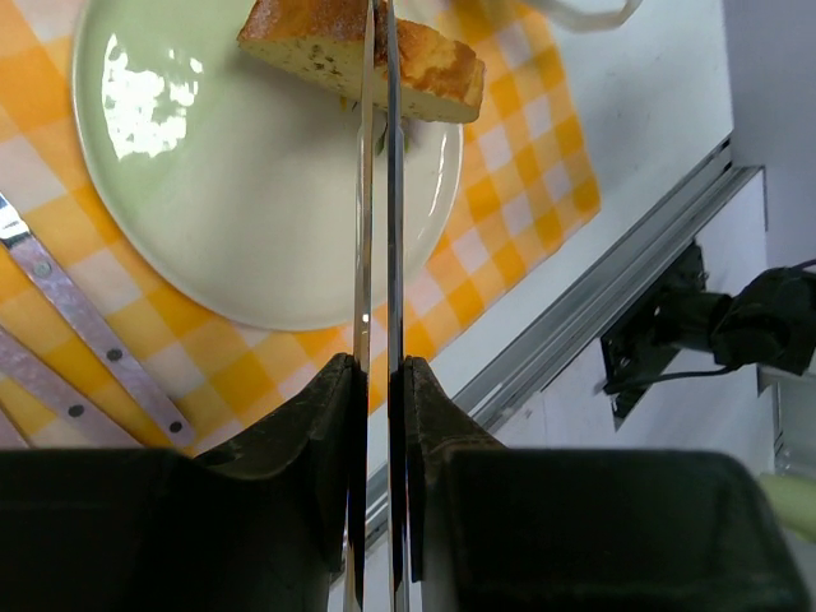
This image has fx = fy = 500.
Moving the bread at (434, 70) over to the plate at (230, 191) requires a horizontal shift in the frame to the left.
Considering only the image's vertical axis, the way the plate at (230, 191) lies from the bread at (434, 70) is down.
